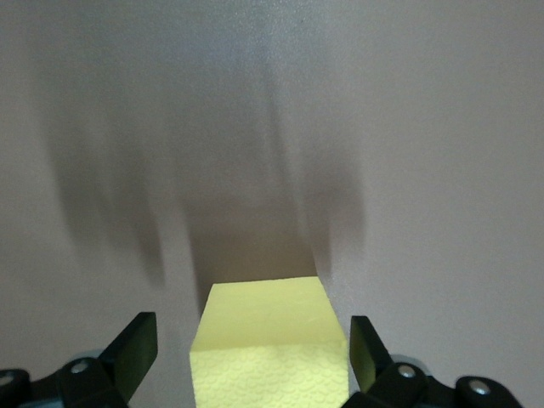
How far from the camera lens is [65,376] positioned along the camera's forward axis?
0.101 m

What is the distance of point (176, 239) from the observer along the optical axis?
17.8cm

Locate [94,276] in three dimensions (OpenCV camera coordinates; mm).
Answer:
(-99, 38, 180)

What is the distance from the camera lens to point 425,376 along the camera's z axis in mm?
102

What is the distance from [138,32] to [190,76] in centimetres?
3.2

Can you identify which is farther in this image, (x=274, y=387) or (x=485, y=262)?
(x=485, y=262)

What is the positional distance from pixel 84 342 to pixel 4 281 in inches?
2.13

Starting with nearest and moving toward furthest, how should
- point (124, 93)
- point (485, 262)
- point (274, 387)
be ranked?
point (274, 387) < point (124, 93) < point (485, 262)

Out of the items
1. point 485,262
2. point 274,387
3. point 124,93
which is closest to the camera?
point 274,387

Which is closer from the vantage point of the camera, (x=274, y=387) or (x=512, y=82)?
(x=274, y=387)

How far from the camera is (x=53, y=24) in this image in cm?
15.8

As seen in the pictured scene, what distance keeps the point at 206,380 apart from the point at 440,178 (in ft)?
0.496

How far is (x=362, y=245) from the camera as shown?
18.3 cm

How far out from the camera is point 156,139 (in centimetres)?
16.9

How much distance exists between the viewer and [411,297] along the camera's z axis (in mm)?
189

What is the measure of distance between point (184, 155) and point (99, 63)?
0.060 metres

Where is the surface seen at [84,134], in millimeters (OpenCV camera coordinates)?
(-97, -37, 167)

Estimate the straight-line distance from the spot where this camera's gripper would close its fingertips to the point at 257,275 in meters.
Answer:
0.031

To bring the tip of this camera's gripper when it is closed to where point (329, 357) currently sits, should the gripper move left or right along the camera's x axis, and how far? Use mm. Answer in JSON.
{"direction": "right", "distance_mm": 31}

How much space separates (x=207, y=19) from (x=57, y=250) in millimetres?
144

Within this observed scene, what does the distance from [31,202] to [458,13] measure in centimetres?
24.0

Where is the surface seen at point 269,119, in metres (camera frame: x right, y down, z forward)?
(-0.003, -0.045, 0.169)

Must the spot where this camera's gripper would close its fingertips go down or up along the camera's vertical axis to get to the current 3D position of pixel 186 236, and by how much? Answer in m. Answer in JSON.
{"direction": "up", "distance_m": 0.047}

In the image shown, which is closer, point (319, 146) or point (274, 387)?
point (274, 387)

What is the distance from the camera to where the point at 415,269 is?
0.187m

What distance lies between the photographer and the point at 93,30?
159 millimetres

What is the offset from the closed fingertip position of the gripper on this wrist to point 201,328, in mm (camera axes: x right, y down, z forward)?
(-20, -12, -28)
